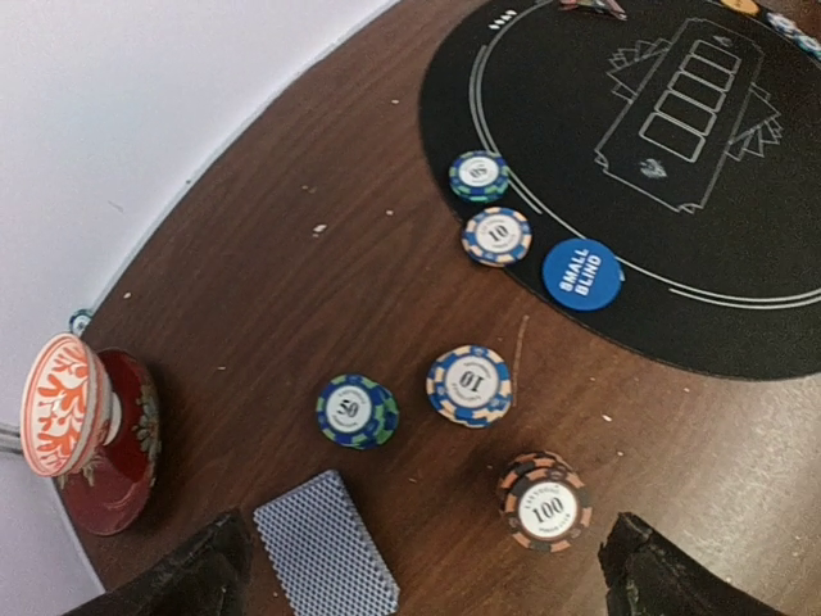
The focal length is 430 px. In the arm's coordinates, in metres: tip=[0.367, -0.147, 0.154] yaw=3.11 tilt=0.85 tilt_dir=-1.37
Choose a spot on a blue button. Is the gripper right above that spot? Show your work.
Blue button: pixel (583, 275)
Going straight down, the gripper lands at: (491, 513)
Offset right in the image ~ 0.064 m
Offset up in the image ~ 0.134 m
Image right, in the arm's axes = (cos(yaw), sin(yaw)) = (cos(3.11), sin(3.11)) = (-1.000, 0.032)
Image up, in the arm's axes = (-sin(yaw), cos(yaw)) = (-0.032, -1.000)
Move = offset right * image right + offset up * image up = 0.064 * (-1.000, 0.032) + 0.134 * (-0.032, -1.000) = (-0.068, -0.132) m
New position = tip + move = (0.367, -0.147) + (-0.068, -0.132) = (0.299, -0.279) m
Length of the move = sqrt((-0.068)**2 + (-0.132)**2) = 0.148 m
Lined up (within 0.02 m)? 0.148 >= 0.02, so no
